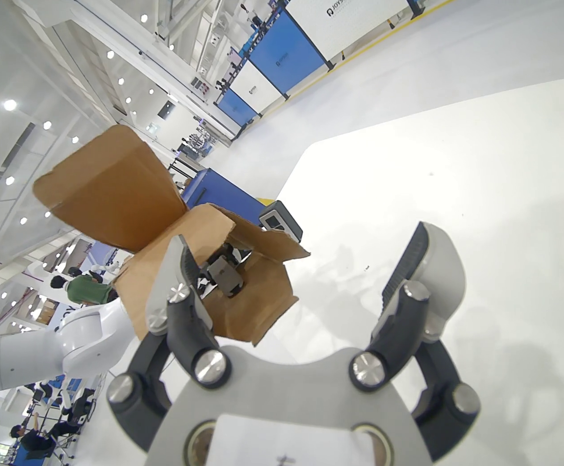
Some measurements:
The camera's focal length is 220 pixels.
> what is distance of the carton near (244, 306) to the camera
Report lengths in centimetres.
Looks like 18.9 centimetres.
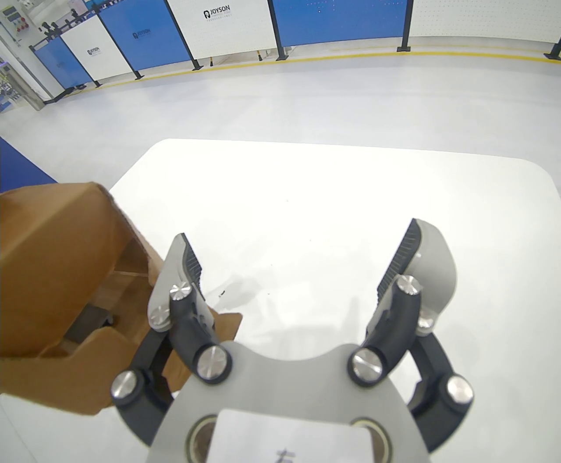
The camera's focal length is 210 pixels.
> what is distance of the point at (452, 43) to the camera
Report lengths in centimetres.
Looks like 207.8 centimetres.
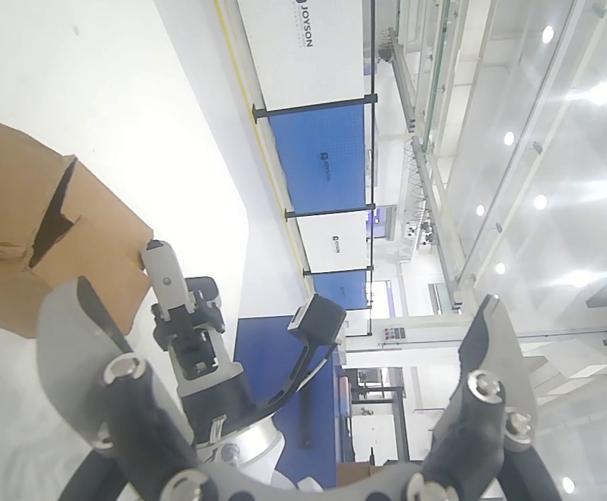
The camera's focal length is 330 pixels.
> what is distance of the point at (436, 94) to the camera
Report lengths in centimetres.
Looks like 587.1 centimetres.
